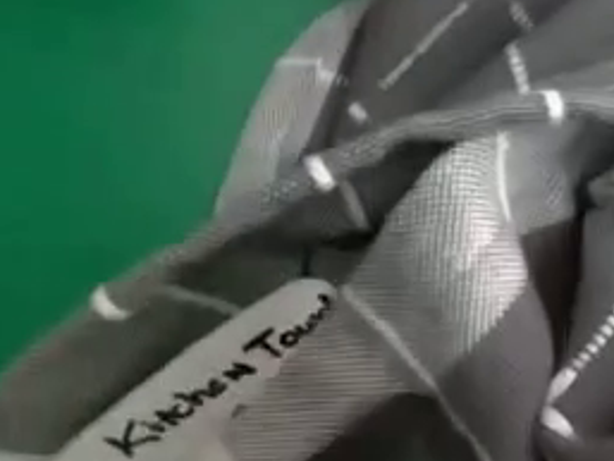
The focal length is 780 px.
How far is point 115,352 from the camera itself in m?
0.115

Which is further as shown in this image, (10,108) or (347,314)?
(10,108)

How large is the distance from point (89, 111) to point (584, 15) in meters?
0.092

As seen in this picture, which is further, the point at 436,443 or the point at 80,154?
the point at 80,154

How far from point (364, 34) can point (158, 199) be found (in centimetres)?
4.9

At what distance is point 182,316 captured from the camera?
0.378 feet

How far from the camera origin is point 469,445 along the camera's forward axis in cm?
8.7

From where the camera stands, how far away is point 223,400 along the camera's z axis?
110mm

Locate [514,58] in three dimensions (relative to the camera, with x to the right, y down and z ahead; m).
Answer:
(0.031, -0.026, 0.115)

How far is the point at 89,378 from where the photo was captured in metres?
0.115

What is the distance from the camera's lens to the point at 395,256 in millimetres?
94

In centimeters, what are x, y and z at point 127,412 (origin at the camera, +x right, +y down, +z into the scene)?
(-2.4, 2.5, 11.3)

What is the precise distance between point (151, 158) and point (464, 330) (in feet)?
0.284

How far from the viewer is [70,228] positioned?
0.155 metres

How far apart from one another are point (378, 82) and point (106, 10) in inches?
2.37

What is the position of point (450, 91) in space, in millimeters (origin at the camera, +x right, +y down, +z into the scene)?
(23, -22, 125)

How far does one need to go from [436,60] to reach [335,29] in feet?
0.106

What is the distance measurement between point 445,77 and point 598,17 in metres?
0.026

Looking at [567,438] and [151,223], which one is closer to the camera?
[567,438]

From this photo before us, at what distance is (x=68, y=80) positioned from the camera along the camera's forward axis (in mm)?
160

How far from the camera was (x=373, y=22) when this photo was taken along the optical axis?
5.32 inches
